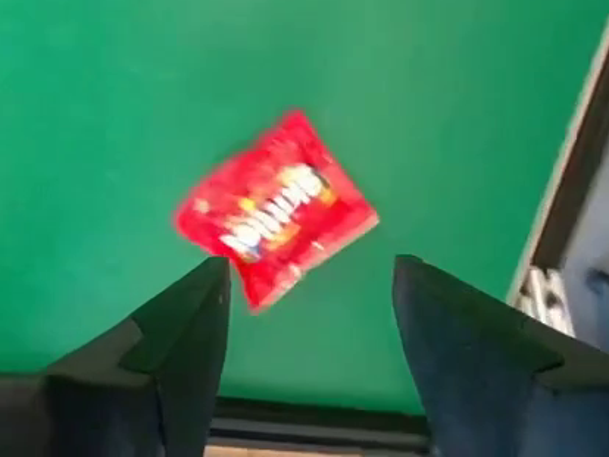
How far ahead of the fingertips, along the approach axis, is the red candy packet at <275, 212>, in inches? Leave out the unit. 5.0
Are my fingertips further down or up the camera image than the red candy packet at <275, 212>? down
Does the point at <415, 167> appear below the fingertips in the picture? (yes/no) no
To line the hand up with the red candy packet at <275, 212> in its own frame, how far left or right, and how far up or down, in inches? left by 0.4, down by 1.3
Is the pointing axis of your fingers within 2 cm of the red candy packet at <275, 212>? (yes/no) no
